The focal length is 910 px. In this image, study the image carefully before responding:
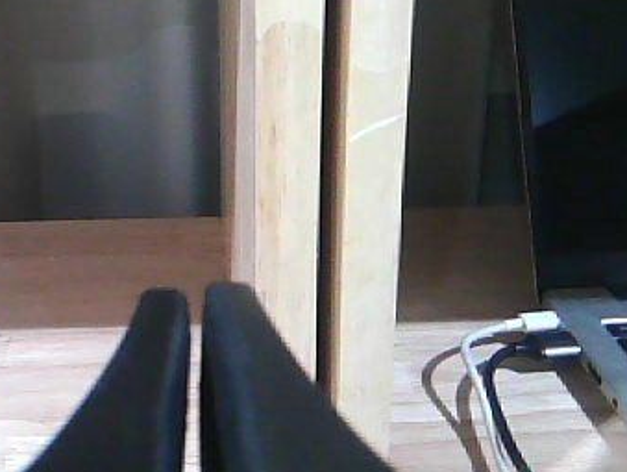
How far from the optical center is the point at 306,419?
3.45 inches

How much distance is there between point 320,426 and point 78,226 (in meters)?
0.517

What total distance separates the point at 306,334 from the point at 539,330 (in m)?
0.215

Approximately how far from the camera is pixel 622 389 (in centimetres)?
42.3

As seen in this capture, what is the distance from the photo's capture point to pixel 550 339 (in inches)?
17.93

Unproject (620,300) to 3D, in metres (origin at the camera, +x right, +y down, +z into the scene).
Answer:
(0.150, 0.030, 0.489)

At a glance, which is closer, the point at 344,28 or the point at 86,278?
the point at 344,28

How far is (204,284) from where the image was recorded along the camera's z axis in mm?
511

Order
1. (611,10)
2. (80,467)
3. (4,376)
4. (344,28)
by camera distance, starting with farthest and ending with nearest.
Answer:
(611,10) → (4,376) → (344,28) → (80,467)

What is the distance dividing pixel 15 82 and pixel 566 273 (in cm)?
36.0

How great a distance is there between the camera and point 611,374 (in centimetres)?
43.0

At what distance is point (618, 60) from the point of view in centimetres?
49.9

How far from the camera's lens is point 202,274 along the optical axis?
0.524m

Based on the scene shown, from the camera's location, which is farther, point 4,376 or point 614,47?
point 614,47

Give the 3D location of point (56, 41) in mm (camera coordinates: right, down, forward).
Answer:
(-170, -128, 585)

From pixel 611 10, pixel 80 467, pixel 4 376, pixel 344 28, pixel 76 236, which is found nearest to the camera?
pixel 80 467

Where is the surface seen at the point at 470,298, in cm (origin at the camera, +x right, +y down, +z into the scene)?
(8.2, 3.2, 50.9)

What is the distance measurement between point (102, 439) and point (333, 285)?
0.658ft

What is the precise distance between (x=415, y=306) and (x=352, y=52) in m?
0.274

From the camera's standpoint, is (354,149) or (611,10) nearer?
(354,149)

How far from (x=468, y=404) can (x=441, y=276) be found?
11.5 centimetres

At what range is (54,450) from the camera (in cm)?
8.1

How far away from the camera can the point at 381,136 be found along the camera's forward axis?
260 mm
